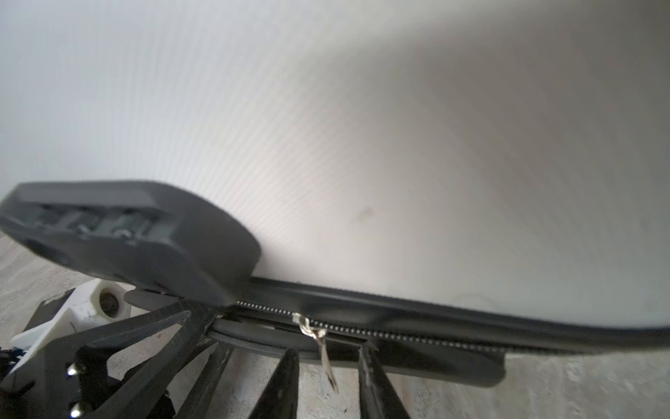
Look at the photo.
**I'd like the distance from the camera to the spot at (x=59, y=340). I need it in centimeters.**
12.6 centimeters.

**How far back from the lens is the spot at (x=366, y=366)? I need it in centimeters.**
8.1 centimeters.

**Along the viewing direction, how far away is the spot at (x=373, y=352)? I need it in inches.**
3.5 inches.

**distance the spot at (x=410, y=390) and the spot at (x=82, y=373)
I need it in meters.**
0.183 meters.

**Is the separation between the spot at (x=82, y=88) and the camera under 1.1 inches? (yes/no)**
No.

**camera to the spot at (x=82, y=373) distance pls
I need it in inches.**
4.7 inches.

